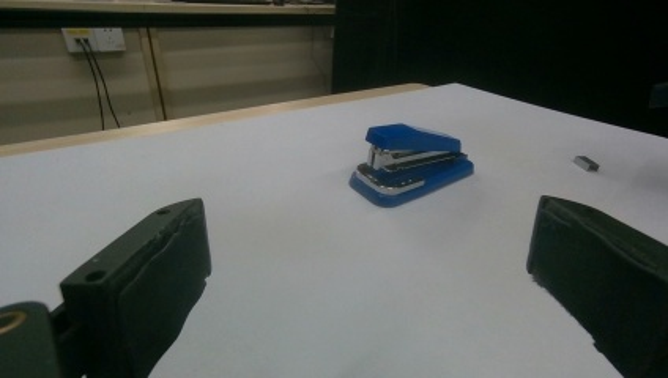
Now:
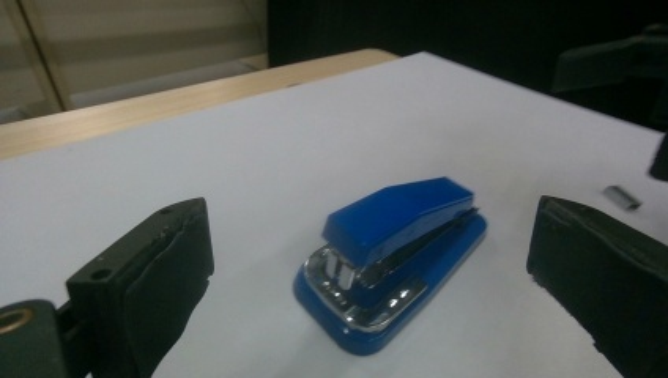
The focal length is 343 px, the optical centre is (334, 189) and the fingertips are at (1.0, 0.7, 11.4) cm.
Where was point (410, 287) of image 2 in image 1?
[414, 178]
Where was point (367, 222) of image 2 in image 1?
[388, 130]
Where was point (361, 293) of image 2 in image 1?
[382, 173]
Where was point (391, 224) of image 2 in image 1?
[400, 133]
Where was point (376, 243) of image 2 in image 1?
[391, 137]
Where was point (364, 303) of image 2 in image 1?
[383, 178]
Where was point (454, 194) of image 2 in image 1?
[446, 137]
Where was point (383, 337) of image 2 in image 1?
[396, 200]
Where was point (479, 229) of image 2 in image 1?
[467, 167]
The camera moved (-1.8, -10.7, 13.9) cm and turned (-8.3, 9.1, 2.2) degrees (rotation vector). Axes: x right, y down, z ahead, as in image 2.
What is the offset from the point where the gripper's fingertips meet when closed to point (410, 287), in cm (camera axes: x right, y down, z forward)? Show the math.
In image 1: (414, 178)
Lens distortion: small
Corrected for the turn = (414, 178) rotated by (8.3, -9.1, -2.2) degrees = (357, 126)
Disparity in y = 126 − 287 = -161 px
Pixels from centre = 126 − 189 = -63 px
Depth = (focal length × move down − pixels from centre × move ahead) / disparity = (343 × (-10.7) − (-63) × 13.9) / (-161) = (-3670.1 − (-875.7)) / (-161) = -2794.4 / (-161) = 17.4 cm
Right of the camera = (x − centre x) × depth / focal length = (410 − 334) × 17.4 / 343 = 3.9 cm
Down from the camera = (y − centre y) × depth / focal length = (287 − 189) × 17.4 / 343 = 5.0 cm
Offset = (right, down, depth) − fingertips = (3.9, 5.0, 17.4) − (1.0, 0.7, 11.4) = (2.9, 4.3, 6.0) cm
Is that point where the fingertips would close? no
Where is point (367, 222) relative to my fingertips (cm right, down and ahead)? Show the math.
In image 1: (388, 130)
Lens distortion: small
Corrected for the turn = (388, 130) rotated by (8.3, -9.1, -2.2) degrees = (331, 77)
Disparity in y = 77 − 222 = -145 px
Pixels from centre = 77 − 189 = -112 px
Depth = (focal length × move down − pixels from centre × move ahead) / disparity = (343 × (-10.7) − (-112) × 13.9) / (-145) = (-3670.1 − (-1556.8)) / (-145) = -2113.3 / (-145) = 14.6 cm
Right of the camera = (x − centre x) × depth / focal length = (367 − 334) × 14.6 / 343 = 1.4 cm
Down from the camera = (y − centre y) × depth / focal length = (222 − 189) × 14.6 / 343 = 1.4 cm
Offset = (right, down, depth) − fingertips = (1.4, 1.4, 14.6) − (1.0, 0.7, 11.4) = (0.4, 0.7, 3.2) cm
Is that point where the fingertips would close? no
